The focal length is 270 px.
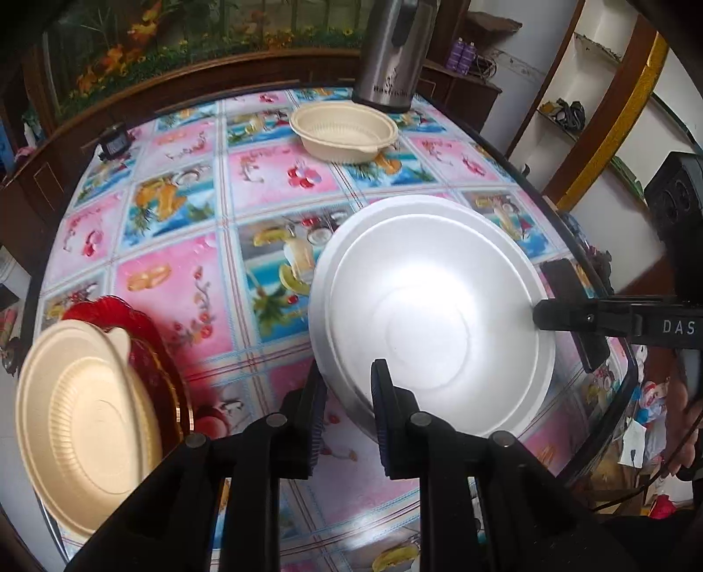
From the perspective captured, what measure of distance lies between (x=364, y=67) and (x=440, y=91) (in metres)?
1.06

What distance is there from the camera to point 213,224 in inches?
9.96

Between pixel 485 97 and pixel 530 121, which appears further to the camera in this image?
pixel 485 97

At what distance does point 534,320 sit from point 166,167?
0.46 metres

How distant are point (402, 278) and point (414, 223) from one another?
0.125ft

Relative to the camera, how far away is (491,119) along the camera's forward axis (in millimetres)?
1283

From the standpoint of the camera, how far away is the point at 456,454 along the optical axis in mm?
62

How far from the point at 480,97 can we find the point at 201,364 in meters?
1.78

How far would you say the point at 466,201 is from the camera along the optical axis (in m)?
0.34

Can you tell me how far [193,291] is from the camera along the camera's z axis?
0.21 metres

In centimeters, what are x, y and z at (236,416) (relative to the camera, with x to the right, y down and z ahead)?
(-8.5, 8.8, 17.4)

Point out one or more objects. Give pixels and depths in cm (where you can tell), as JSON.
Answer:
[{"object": "cream plate", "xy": [84, 423]}, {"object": "white plate", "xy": [435, 317], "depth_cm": 18.4}, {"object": "steel thermos", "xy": [391, 53]}, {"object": "red plate", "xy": [145, 343], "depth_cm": 15.8}, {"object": "cream bowl", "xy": [345, 134], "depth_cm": 37.2}, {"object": "table", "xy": [185, 282], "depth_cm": 21.8}]

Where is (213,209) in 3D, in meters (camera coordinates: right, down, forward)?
(-0.153, -0.097, 0.262)

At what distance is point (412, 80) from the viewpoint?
1.299 feet

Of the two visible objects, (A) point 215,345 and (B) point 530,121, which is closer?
(A) point 215,345

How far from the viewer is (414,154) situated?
14.79 inches

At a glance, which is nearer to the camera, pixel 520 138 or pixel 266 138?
pixel 266 138

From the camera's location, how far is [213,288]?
0.720ft
